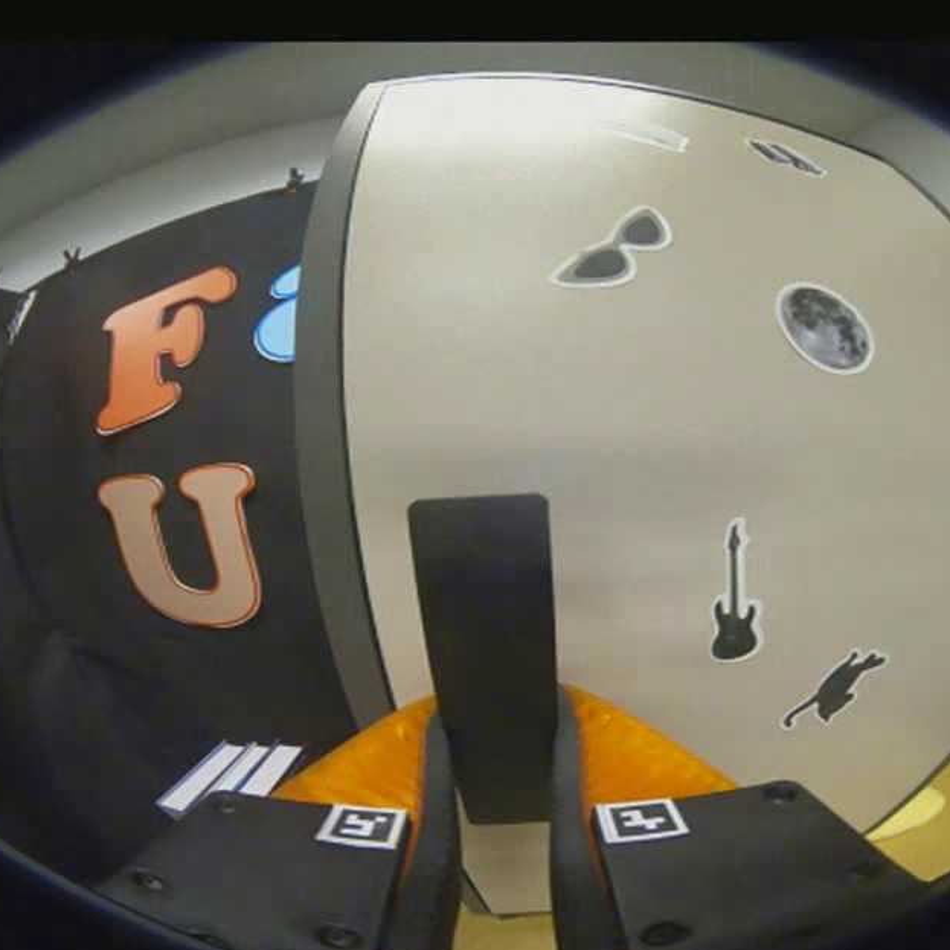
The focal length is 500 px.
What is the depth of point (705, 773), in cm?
8.4
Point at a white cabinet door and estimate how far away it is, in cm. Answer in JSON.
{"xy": [674, 464], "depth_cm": 14.2}
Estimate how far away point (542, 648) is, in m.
0.110
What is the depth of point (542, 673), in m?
0.111
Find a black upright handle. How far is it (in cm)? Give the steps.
Position in the image: (481, 601)
Edges: (430, 665), (555, 656)
Span in the image = sqrt((555 - 430)^2 + (665 - 656)^2) = 125 px
Real span: about 2.9 cm
Depth = focal length * real span / span in the image = 500 * 2.9 / 125 = 11.6 cm
